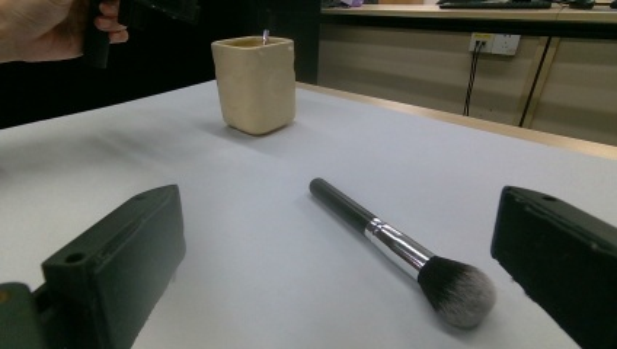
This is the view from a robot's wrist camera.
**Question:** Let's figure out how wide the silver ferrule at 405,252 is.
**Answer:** About 1.7 cm.

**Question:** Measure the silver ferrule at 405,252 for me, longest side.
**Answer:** About 4.7 cm.

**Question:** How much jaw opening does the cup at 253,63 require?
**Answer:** About 9.5 cm.

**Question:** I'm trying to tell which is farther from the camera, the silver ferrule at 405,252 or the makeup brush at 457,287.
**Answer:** The silver ferrule.

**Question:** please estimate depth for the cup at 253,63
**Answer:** About 35.7 cm.

